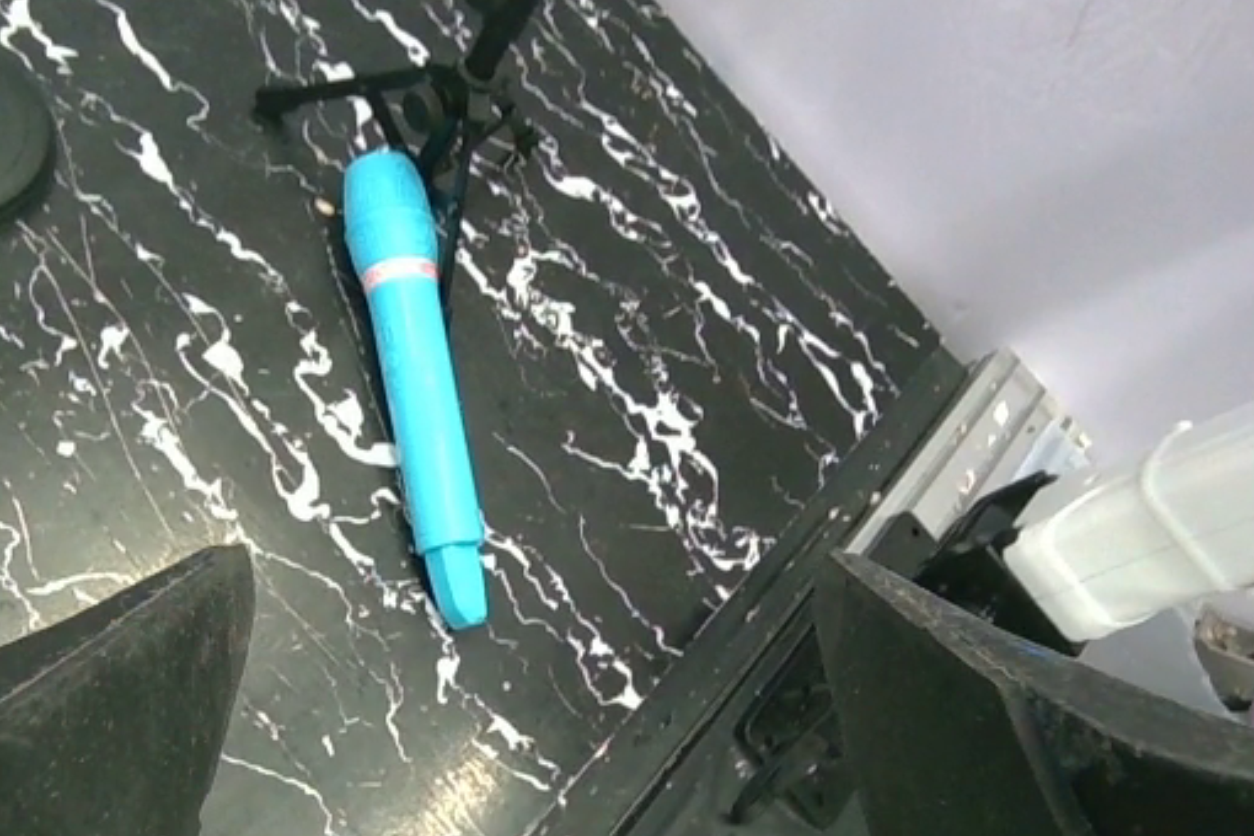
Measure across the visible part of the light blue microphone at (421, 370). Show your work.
Physical size: about 23.3 cm
Endpoints: (373, 154), (478, 622)
Apparent size = sqrt((478 - 373)^2 + (622 - 154)^2) = 480 px
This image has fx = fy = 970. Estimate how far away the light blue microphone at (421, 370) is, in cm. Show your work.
Depth = focal length * physical size / apparent size = 970 * 23.3 / 480 = 47.1 cm
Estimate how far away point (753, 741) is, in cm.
49.2
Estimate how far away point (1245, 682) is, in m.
0.671
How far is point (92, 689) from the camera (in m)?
0.098
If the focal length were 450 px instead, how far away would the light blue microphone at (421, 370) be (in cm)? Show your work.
Depth = focal length * physical size / apparent size = 450 * 23.3 / 480 = 21.8 cm
